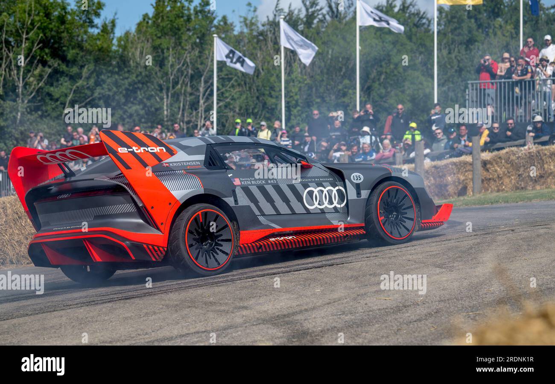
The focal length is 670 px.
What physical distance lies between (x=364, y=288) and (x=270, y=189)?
86.7 inches

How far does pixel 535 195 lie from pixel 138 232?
426 inches

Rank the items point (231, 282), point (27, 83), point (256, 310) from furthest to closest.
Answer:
point (27, 83) → point (231, 282) → point (256, 310)

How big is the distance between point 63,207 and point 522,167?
12855mm

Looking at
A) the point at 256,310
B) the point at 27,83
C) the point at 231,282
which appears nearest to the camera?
the point at 256,310

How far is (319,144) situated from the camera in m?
20.1

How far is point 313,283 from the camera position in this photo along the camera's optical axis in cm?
654

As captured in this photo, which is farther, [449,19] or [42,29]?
[449,19]

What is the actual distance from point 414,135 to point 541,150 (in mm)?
3486

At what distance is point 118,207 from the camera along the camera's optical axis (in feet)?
22.9

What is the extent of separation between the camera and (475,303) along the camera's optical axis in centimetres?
530

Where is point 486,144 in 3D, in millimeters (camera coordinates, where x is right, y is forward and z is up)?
(5796, 18562, 1312)

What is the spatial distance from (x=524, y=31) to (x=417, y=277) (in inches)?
2615

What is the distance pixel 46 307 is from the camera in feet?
20.9

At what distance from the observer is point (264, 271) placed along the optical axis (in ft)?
24.8

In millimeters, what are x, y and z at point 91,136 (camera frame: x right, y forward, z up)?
(-5142, 18547, 1547)

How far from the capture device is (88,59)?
1686 inches

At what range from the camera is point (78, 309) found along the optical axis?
604 centimetres

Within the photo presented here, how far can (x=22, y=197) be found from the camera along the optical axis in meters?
7.60

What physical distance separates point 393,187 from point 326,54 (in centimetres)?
5219

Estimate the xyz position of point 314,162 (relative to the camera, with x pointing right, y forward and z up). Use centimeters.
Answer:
(47, 860, 37)

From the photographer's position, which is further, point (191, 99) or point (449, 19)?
point (449, 19)

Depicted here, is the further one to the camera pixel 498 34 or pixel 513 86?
pixel 498 34
